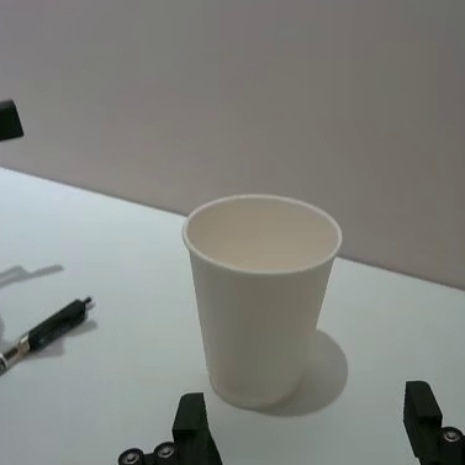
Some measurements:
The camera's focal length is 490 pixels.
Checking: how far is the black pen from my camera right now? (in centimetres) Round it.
31 centimetres
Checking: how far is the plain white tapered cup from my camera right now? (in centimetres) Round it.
25 centimetres
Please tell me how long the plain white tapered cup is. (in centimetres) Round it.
13 centimetres
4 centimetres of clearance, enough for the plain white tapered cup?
nope
